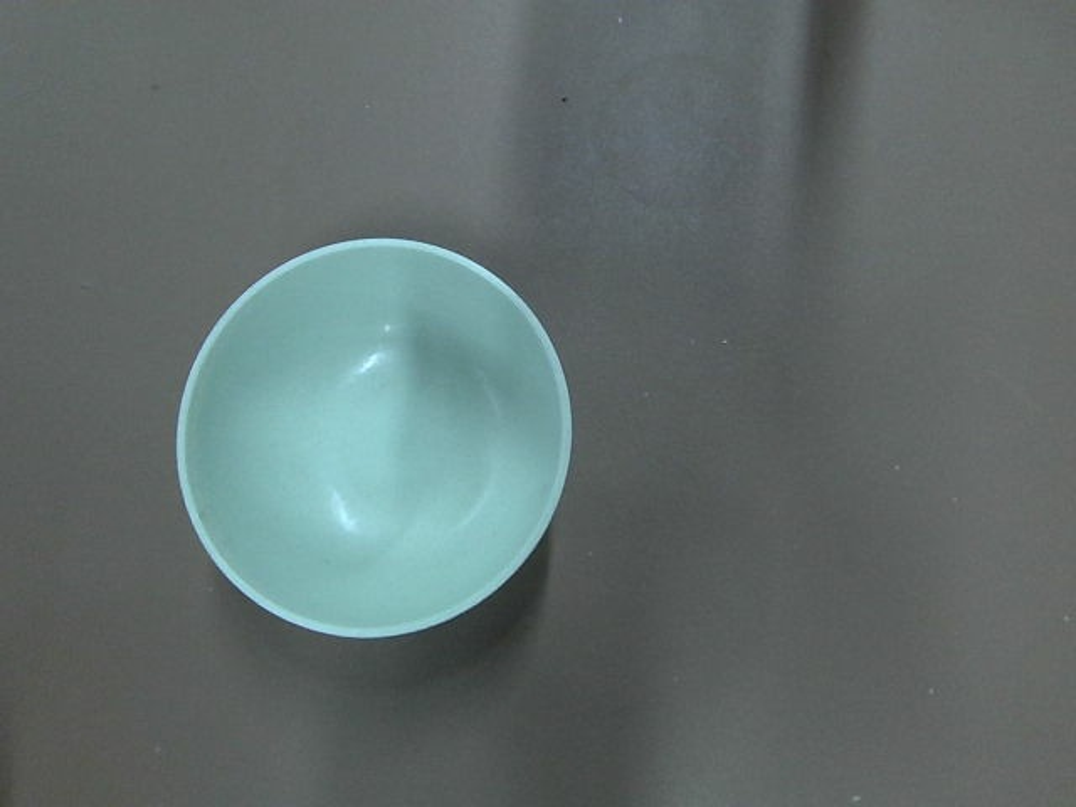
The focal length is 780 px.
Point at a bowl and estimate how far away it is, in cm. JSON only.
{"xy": [375, 429], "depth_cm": 31.3}
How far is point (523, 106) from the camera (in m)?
0.333
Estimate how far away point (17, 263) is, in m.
0.337
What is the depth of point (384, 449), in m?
0.311
